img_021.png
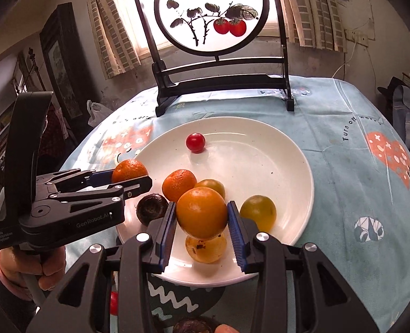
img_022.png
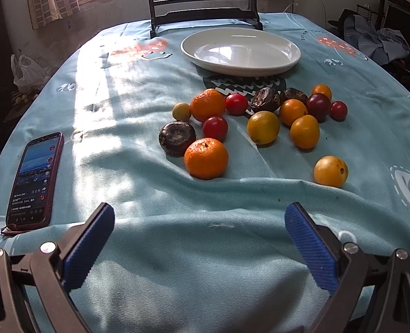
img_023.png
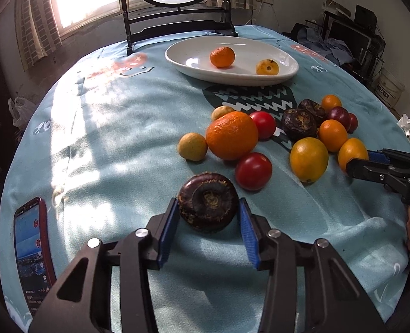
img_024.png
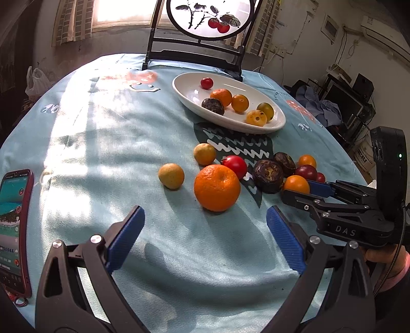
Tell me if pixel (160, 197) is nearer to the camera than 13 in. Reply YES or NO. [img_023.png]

YES

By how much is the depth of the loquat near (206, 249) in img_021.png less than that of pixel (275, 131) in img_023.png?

1.4 in

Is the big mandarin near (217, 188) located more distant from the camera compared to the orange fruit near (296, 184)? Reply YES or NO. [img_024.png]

NO

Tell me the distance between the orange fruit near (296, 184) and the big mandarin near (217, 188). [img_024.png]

4.4 in

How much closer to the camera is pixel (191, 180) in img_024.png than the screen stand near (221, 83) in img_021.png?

8.6 in

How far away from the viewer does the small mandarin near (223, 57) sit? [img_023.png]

9.4 in

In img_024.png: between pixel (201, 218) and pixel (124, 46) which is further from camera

pixel (124, 46)

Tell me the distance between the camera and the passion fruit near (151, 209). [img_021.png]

7.3 in

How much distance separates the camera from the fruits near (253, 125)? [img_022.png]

9.2 in

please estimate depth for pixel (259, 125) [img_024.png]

10.5 in

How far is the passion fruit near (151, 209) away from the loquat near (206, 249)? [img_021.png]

3.5 in

